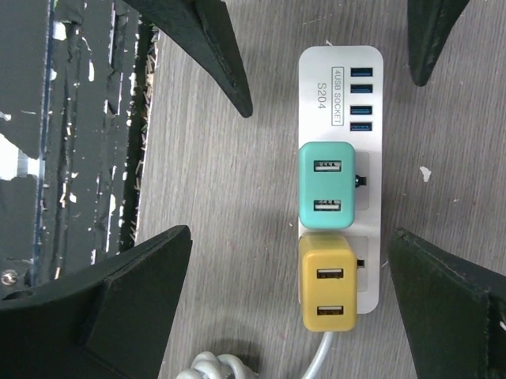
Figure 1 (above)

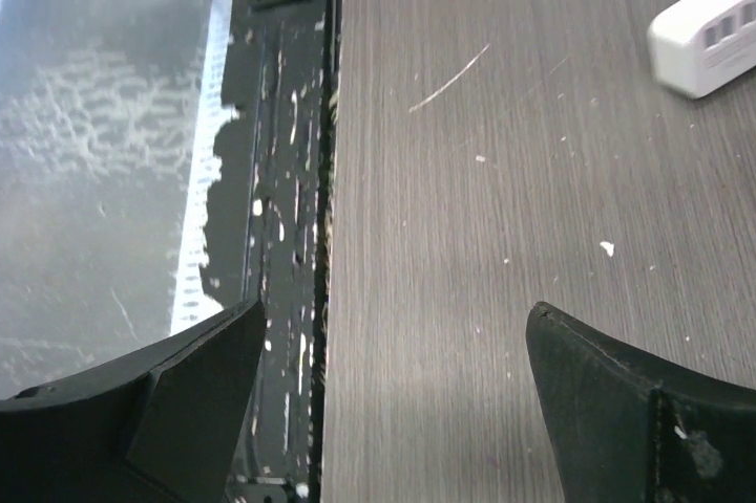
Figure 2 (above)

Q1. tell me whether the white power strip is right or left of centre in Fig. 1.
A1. right

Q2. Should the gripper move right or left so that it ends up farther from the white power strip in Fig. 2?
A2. left

